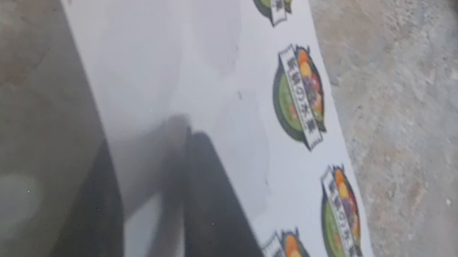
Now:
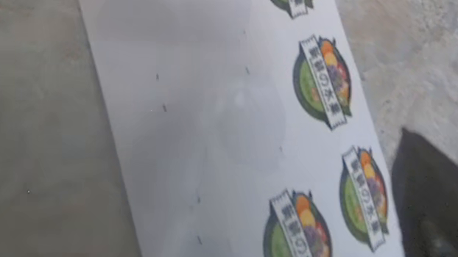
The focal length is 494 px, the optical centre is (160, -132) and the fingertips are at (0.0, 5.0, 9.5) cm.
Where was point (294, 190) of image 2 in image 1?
[282, 230]
